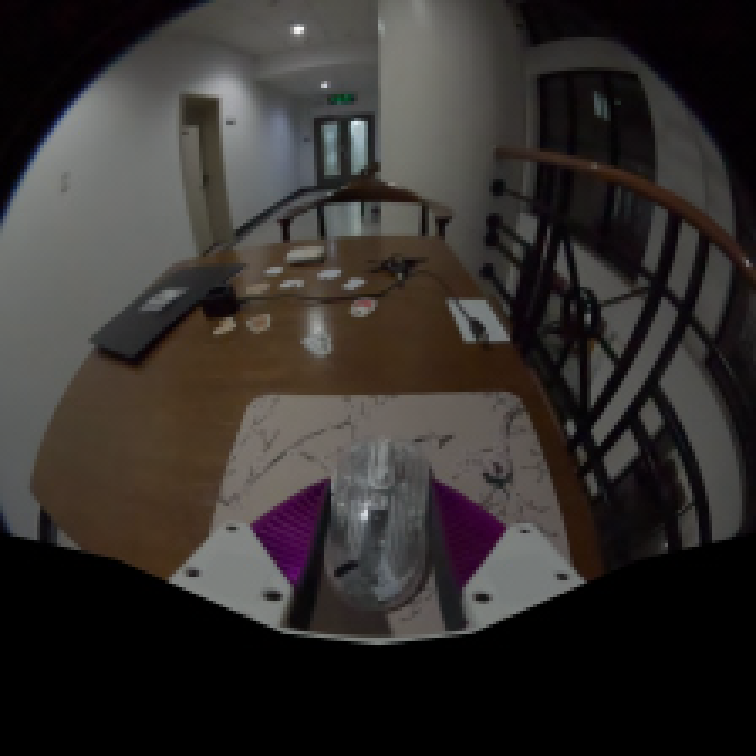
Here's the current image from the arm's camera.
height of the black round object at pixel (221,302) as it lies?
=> It stands 3.2 cm high.
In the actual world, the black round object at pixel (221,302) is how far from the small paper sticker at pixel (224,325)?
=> Approximately 4.2 cm.
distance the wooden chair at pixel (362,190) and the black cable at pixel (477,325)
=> About 113.9 cm apart.
